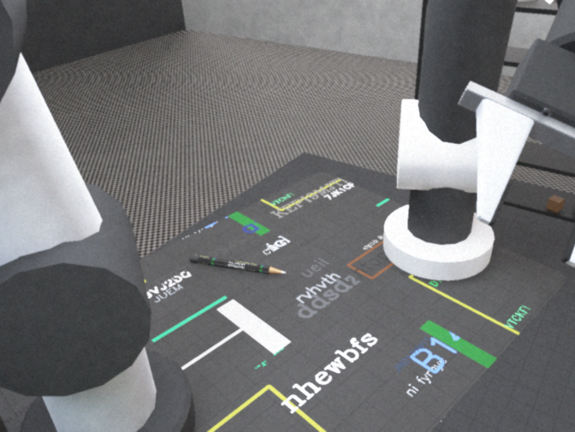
Could you check if pixel column 97, row 167 is closer to the camera than 100 cm? (yes/no) -> no
Could you check if the pencil seen at column 234, row 265 is closer to the camera than 29 cm? (yes/no) -> no
Could you check if pixel column 501, row 114 is closer to the camera than 10 cm? (yes/no) -> no
Could you check if pixel column 234, row 156 is closer to the camera than 590 cm? (yes/no) -> yes
Could you check if pixel column 387, row 254 is closer to the camera than 100 cm? (yes/no) -> yes
